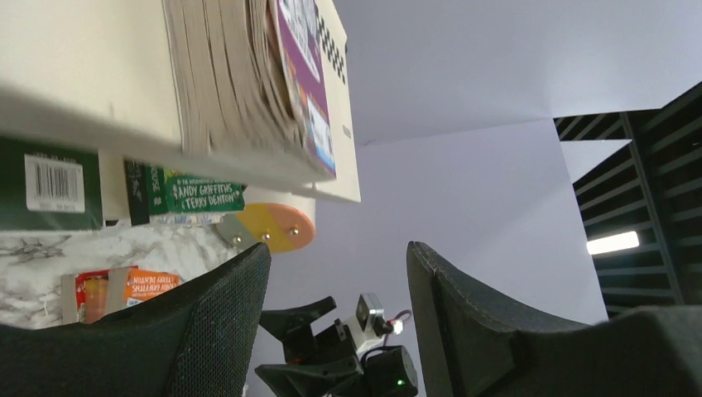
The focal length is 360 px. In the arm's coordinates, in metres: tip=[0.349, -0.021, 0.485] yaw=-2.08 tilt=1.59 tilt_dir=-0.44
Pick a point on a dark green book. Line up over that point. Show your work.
Dark green book: pixel (50, 189)
Going straight down, the gripper lands at: (265, 256)
Offset right in the image: about -0.007 m
Offset up in the image: about 0.065 m
Image right, in the arm's axes = (cos(yaw), sin(yaw)) = (cos(-2.08), sin(-2.08)) = (-0.487, -0.873)
Image up, in the arm's axes = (-sin(yaw), cos(yaw)) = (0.873, -0.487)
Move = offset right * image right + offset up * image up = -0.007 * (-0.487, -0.873) + 0.065 * (0.873, -0.487) = (0.060, -0.026) m
Goal = tip + move = (0.349, -0.021) + (0.060, -0.026) = (0.409, -0.047) m
Distance to move = sqrt(0.060^2 + (-0.026)^2) = 0.065 m
Lined up to begin with (within 0.02 m)? 0.065 >= 0.02, so no
